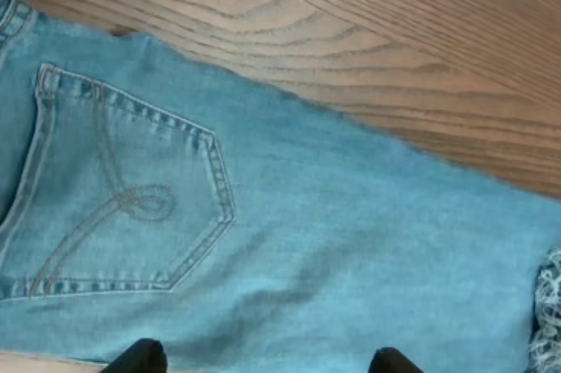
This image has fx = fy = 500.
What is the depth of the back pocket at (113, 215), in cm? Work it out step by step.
True span ≈ 12.5 cm
Opposite edges: (18, 187), (212, 245)
Span in pixels = sqrt((212 - 18)^2 + (245 - 187)^2) = 202 px
Distance = focal length * true span / span in pixels = 500 * 12.5 / 202 = 30.9 cm
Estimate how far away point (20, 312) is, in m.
0.299
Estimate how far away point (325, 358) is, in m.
0.370
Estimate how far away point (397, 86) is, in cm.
37.5
